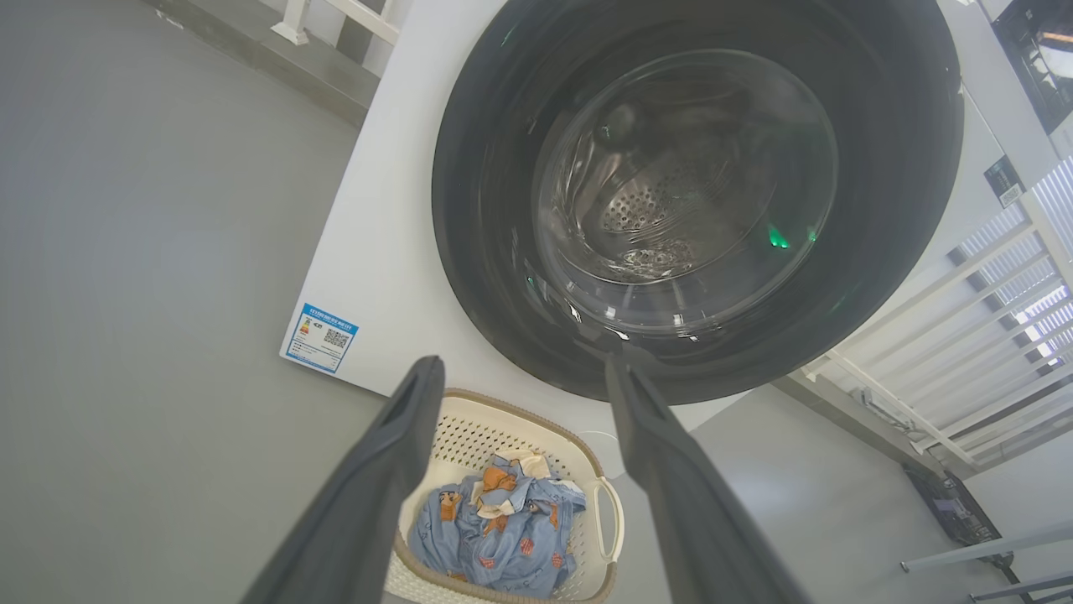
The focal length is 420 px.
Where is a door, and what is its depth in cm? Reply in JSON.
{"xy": [503, 277], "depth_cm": 42.2}
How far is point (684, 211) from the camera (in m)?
0.474
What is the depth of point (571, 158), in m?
0.394
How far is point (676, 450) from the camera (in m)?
0.081
